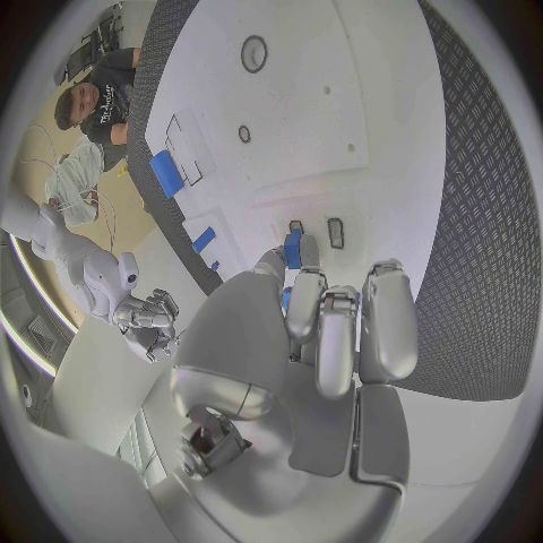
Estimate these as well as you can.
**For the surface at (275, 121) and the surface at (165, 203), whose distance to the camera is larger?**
the surface at (165, 203)

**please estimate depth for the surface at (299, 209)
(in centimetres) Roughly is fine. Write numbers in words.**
thirteen centimetres

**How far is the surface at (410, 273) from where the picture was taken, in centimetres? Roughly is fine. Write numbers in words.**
ten centimetres

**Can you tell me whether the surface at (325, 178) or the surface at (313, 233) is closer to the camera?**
the surface at (325, 178)

